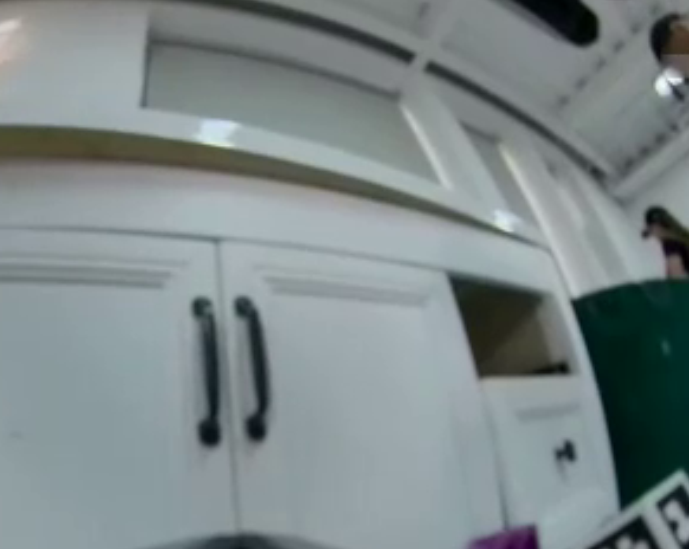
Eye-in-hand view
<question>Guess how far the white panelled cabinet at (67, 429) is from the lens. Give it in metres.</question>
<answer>about 0.175 m</answer>
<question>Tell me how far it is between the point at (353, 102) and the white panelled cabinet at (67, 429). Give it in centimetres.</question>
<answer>about 231.7 cm</answer>
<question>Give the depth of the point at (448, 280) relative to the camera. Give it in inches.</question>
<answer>about 19.7 in</answer>
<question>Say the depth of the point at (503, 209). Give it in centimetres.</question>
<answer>about 195.4 cm</answer>
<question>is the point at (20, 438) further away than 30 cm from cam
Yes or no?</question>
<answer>no</answer>
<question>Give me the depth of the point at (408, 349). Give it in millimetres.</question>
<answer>about 383 mm</answer>
